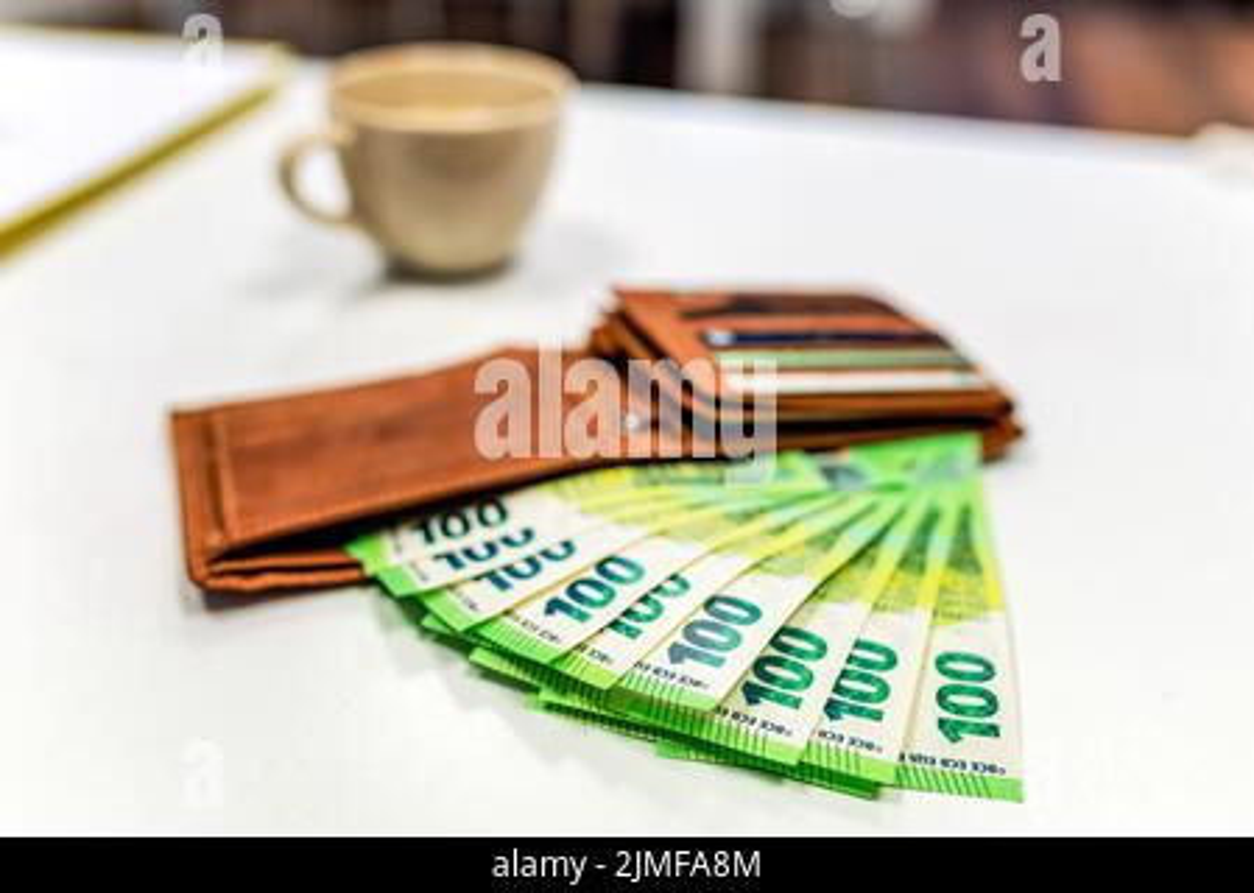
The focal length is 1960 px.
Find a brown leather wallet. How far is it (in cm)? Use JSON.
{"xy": [423, 461], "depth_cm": 54.3}
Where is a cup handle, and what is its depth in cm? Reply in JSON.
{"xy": [297, 163], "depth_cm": 67.0}
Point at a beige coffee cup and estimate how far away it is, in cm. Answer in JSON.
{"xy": [439, 149], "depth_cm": 65.3}
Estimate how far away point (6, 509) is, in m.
0.547
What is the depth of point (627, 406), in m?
0.564
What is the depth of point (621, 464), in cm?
54.5
